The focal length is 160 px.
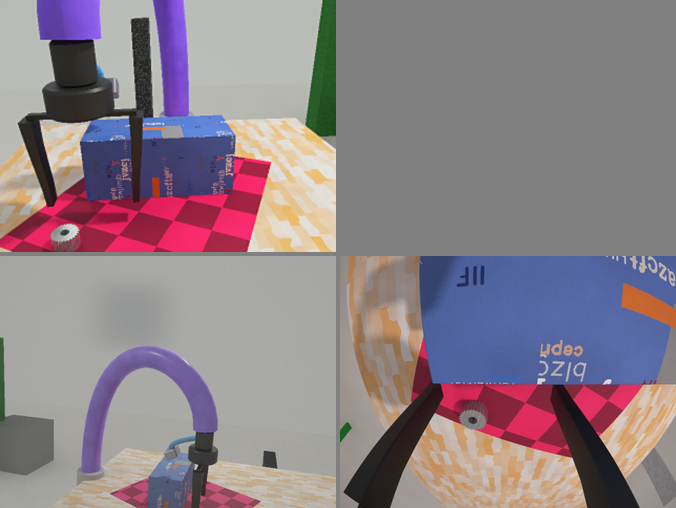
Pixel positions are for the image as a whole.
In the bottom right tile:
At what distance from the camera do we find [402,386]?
0.172m

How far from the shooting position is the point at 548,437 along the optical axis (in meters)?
0.215

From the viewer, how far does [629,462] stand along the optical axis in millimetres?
295

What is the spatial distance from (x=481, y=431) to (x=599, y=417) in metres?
0.173

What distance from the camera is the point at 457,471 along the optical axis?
0.876 feet

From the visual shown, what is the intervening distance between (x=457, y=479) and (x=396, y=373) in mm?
261

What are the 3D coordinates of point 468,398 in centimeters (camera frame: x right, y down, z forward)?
(-4.6, 1.9, 17.9)

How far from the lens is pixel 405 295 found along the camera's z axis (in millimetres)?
120

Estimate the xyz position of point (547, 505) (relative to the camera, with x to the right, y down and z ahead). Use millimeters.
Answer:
(135, 420, 401)

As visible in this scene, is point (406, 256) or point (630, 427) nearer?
point (406, 256)

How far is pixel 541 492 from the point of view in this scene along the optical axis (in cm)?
33.0

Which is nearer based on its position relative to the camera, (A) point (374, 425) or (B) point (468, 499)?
(B) point (468, 499)

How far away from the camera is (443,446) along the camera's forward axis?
22.8 centimetres

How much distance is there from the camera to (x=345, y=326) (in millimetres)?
858

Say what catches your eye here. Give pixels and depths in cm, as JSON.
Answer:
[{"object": "gear", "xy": [475, 412], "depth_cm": 16.6}, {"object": "box", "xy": [549, 319], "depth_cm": 4.8}]

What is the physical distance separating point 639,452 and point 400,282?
56.5 centimetres

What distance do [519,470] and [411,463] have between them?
0.240 m

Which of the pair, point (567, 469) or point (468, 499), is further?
point (468, 499)
